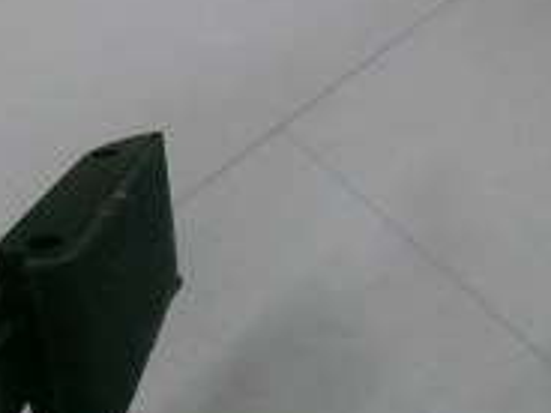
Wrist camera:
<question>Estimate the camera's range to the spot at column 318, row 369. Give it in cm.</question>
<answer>13.3 cm</answer>
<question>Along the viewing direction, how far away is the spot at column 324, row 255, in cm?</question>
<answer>14.6 cm</answer>
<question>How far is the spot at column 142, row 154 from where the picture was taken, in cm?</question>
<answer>10.5 cm</answer>
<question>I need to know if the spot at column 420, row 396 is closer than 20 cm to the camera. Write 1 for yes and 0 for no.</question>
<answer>1</answer>
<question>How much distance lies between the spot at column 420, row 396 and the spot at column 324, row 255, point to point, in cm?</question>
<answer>3.7 cm</answer>
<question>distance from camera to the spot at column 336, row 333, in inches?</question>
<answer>5.4 in</answer>
